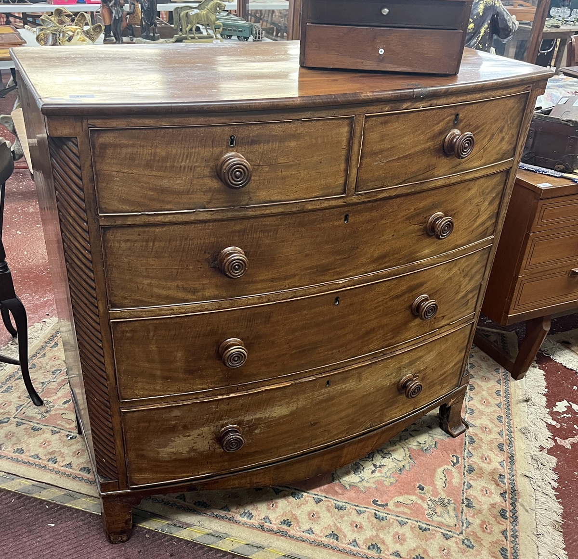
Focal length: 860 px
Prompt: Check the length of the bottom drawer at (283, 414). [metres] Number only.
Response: 0.84

